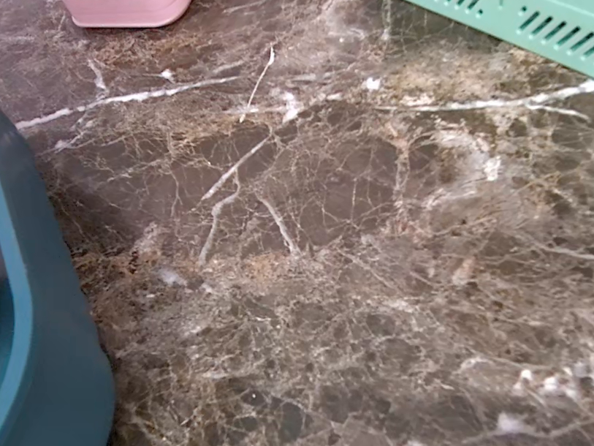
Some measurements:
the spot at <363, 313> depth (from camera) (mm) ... 191
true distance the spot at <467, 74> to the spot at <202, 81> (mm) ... 145
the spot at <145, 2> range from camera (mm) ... 317
